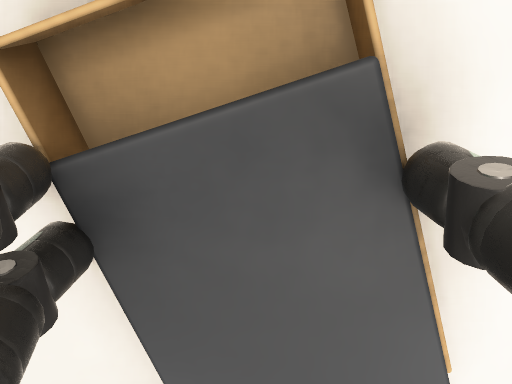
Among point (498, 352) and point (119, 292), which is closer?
point (119, 292)

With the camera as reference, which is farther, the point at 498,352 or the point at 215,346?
the point at 498,352

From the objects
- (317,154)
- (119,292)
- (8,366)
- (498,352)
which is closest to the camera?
(8,366)

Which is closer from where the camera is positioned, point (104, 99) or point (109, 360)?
point (104, 99)

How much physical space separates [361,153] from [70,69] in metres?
0.115

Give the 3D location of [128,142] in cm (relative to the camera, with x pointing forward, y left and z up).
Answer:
(14.7, 4.1, 1.6)

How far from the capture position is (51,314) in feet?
0.462

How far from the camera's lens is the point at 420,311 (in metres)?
0.173

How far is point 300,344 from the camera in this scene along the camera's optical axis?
0.180 meters

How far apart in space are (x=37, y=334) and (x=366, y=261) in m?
0.108

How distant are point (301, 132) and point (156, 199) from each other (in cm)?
5.4

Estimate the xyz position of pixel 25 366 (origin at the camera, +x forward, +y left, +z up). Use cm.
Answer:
(11.7, 5.9, -4.5)

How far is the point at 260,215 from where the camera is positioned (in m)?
0.157

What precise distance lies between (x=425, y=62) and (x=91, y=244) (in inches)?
5.61

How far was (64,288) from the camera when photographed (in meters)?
0.147

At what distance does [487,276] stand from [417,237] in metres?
0.078

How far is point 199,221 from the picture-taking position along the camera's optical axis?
0.519 ft

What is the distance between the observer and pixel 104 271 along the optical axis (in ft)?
0.548

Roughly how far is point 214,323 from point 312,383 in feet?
0.163

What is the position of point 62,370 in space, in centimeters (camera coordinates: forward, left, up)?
(24.1, 10.2, -9.4)

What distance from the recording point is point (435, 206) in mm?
133

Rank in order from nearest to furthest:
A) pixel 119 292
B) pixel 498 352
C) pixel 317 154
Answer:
pixel 317 154 → pixel 119 292 → pixel 498 352

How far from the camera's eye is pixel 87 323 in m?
0.228
